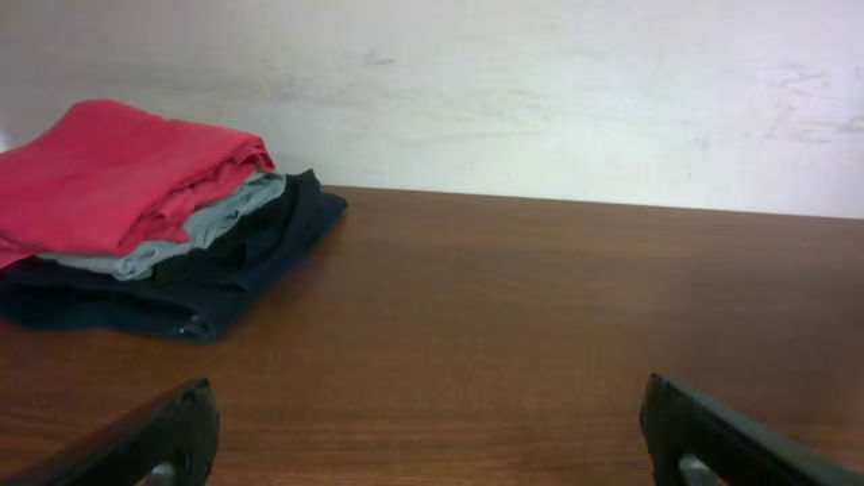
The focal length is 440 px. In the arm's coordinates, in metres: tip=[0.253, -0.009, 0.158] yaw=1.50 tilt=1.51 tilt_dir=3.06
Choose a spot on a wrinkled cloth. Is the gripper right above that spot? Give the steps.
Wrinkled cloth: at (56, 296)
Where the gripper would land: below the picture
Gap right in the picture ≈ -0.286 m
Gap up in the picture ≈ 0.212 m
Picture right, in the arm's axes = (cos(yaw), sin(yaw)) = (cos(1.50), sin(1.50)) = (0.071, 0.997)
Picture up, in the arm's axes = (-sin(yaw), cos(yaw)) = (-0.997, 0.071)
Move = gap right · picture right + gap up · picture up = -0.286 · (0.071, 0.997) + 0.212 · (-0.997, 0.071) = (-0.232, -0.270) m
Target = tip + move = (0.253, -0.009) + (-0.232, -0.270) = (0.021, -0.279) m
Distance to move = √((-0.232)² + (-0.270)²) = 0.356 m
Lined up (within 0.02 m)? 0.356 ≥ 0.02, so no
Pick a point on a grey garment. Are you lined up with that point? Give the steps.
Grey garment: at (208, 223)
Where the gripper would land: below the picture
Gap right in the picture ≈ -0.194 m
Gap up in the picture ≈ 0.288 m
Picture right, in the arm's axes = (cos(yaw), sin(yaw)) = (cos(1.50), sin(1.50)) = (0.071, 0.997)
Picture up, in the arm's axes = (-sin(yaw), cos(yaw)) = (-0.997, 0.071)
Move = gap right · picture right + gap up · picture up = -0.194 · (0.071, 0.997) + 0.288 · (-0.997, 0.071) = (-0.301, -0.173) m
Target = tip + move = (0.253, -0.009) + (-0.301, -0.173) = (-0.048, -0.182) m
Distance to move = √((-0.301)² + (-0.173)²) = 0.347 m
Lined up (within 0.02 m)? 0.347 ≥ 0.02, so no
